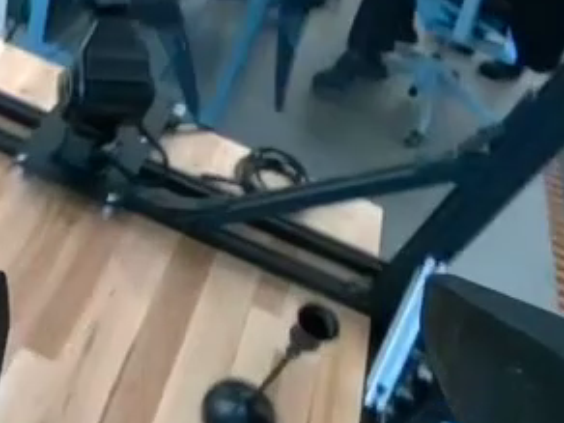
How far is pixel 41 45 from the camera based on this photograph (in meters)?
1.738

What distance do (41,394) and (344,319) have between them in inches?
13.18

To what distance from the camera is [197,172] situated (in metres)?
0.756

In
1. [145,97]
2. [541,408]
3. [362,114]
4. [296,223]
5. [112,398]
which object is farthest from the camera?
[362,114]

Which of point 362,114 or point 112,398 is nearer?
point 112,398

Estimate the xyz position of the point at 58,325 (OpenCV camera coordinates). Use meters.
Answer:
(-0.205, 0.106, 0.552)

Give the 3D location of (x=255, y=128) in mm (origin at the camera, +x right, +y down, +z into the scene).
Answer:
(-100, -295, 2246)

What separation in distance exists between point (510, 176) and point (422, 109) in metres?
2.180

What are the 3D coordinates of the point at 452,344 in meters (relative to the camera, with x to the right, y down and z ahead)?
(0.026, 0.020, 0.103)

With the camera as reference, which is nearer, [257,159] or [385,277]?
[385,277]

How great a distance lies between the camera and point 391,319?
70.0 centimetres

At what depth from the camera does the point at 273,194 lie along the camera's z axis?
649 mm

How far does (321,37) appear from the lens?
268.4cm

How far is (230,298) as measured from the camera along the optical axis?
2.159 feet

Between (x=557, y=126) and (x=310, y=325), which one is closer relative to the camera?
(x=310, y=325)

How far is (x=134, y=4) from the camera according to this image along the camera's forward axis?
0.364 meters

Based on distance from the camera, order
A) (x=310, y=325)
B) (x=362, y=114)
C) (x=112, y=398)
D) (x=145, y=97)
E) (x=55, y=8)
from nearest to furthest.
(x=310, y=325)
(x=112, y=398)
(x=145, y=97)
(x=55, y=8)
(x=362, y=114)

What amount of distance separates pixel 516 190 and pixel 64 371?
41.8 centimetres

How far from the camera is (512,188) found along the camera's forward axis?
1.890ft

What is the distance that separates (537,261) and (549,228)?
24.5 centimetres

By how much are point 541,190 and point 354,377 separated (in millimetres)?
2357

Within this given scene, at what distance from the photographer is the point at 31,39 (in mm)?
1745

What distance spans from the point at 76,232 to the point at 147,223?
83mm
